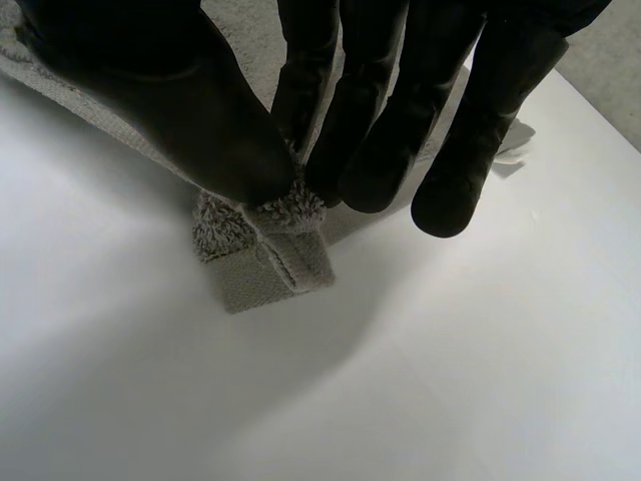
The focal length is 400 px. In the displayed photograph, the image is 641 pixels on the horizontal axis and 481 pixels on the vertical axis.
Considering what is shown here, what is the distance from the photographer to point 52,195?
13.8 cm

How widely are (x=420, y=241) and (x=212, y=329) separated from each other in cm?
12.2

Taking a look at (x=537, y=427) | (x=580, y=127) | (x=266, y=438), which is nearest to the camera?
(x=266, y=438)

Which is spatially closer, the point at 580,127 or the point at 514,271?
the point at 514,271

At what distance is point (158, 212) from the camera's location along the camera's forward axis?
0.15 m

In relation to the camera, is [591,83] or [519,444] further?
[591,83]

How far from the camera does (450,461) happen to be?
0.507 feet

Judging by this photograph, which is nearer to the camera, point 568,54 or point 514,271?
point 514,271

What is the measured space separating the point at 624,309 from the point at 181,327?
0.29 meters

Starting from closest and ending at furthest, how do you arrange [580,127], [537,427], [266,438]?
1. [266,438]
2. [537,427]
3. [580,127]

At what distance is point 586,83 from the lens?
53.7cm

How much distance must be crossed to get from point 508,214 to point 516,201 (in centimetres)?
2.1

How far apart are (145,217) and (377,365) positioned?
10.8cm

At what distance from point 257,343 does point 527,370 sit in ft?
0.47

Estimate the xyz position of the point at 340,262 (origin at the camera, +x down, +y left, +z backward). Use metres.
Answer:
(0.011, -0.010, -0.180)

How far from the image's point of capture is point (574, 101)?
500 mm

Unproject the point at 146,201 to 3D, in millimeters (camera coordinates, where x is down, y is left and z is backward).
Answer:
(-14, 66, -152)

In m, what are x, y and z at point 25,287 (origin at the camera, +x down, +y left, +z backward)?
(0.015, 0.090, -0.121)

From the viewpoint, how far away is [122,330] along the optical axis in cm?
12.7

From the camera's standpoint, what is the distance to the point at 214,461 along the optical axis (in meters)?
0.12

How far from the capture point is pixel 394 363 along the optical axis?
0.17m

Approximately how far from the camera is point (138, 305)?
13.2cm

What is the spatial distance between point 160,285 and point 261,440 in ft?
0.21
